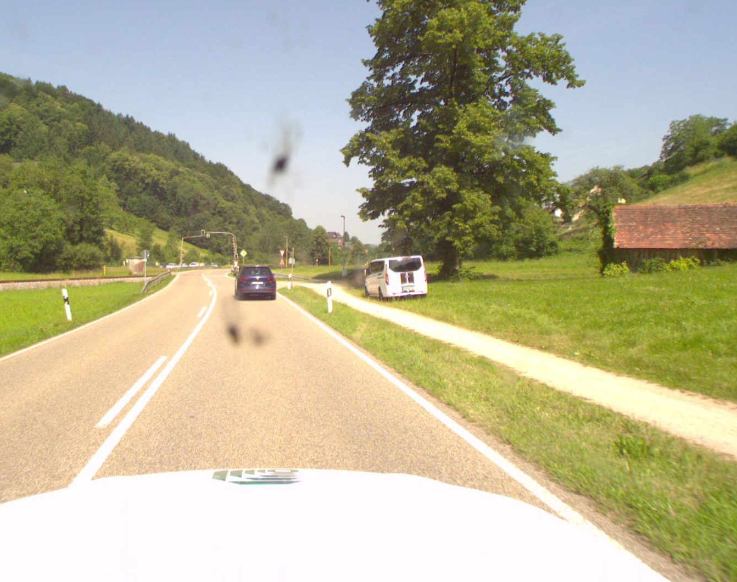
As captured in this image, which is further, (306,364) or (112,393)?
(306,364)

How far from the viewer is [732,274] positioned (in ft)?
80.9

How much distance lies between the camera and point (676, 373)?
27.6ft

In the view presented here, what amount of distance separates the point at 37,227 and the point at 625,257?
222ft

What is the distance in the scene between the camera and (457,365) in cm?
854

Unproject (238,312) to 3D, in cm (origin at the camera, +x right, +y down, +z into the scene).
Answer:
(-463, 75, 1814)

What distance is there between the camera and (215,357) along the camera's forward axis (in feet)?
29.7

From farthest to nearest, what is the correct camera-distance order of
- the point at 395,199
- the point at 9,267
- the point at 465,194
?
the point at 9,267, the point at 395,199, the point at 465,194

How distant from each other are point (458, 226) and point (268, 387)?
2754cm

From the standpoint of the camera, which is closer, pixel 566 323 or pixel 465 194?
pixel 566 323

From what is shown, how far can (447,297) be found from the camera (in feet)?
76.4

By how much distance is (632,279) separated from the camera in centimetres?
2594

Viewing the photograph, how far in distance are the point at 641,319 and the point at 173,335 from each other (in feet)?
33.1

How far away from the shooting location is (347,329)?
42.4 feet

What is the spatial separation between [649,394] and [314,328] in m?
8.06

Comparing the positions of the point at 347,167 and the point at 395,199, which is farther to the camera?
the point at 347,167

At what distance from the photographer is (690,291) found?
20.1 metres

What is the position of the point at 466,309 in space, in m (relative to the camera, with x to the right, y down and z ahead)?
(2.83, 0.53, 17.84)

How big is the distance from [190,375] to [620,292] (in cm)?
1722

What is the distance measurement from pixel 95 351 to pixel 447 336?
7.59m

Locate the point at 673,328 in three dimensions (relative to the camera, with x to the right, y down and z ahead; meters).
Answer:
(5.57, 0.67, 11.78)

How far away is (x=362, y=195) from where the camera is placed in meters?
37.4

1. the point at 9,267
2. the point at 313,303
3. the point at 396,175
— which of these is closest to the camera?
the point at 313,303
